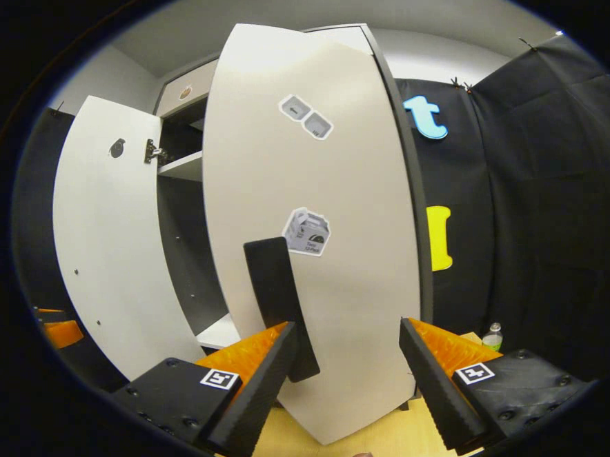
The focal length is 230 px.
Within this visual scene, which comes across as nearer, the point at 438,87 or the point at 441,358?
the point at 441,358

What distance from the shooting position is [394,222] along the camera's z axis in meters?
0.27

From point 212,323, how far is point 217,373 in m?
0.54

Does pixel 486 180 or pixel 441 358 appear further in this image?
pixel 486 180

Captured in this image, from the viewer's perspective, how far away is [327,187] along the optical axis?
25.3 centimetres

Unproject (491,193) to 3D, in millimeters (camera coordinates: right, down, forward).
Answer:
(914, -202, 796)

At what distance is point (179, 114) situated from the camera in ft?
1.26

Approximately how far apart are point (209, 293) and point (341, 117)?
1.838 feet

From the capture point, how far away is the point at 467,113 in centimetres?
79.0

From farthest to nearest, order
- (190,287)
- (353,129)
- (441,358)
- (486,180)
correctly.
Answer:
(486,180), (190,287), (353,129), (441,358)

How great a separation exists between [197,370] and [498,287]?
1.27m

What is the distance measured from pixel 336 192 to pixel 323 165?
40 millimetres

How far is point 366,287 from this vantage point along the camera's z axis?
26.7 centimetres

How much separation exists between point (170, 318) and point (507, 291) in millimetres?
1321

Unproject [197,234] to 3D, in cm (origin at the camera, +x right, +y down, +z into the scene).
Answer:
(-28.9, 1.9, 54.4)

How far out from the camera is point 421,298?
28.2cm

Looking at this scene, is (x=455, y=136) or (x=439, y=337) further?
(x=455, y=136)

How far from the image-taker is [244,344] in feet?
0.37

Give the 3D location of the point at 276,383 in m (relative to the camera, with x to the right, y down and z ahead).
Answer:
(-0.020, 0.093, 0.090)

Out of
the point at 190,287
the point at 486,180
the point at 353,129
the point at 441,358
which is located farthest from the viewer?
the point at 486,180

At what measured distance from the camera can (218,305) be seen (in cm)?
57.0

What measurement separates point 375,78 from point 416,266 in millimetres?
345

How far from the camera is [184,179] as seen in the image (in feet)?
1.65
